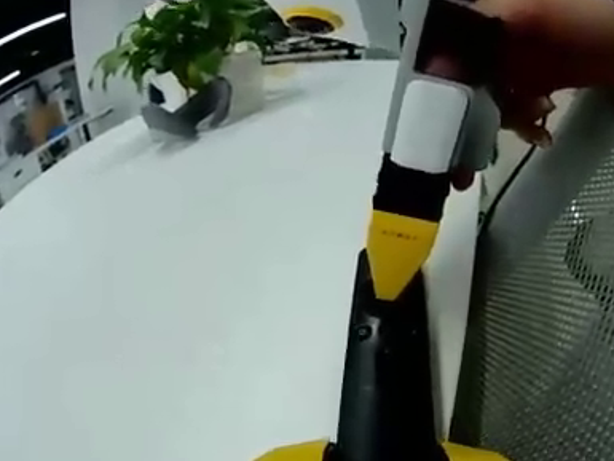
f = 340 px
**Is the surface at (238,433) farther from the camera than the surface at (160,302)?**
No

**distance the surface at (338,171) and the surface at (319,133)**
14.0 centimetres

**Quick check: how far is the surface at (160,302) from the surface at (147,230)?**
11.4 centimetres

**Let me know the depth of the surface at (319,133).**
45.1 centimetres

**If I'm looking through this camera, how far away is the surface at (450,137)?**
9.8 centimetres

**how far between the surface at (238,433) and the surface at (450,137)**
14.5 centimetres

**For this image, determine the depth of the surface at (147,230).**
30.2 centimetres

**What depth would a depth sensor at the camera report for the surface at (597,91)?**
12.4 centimetres

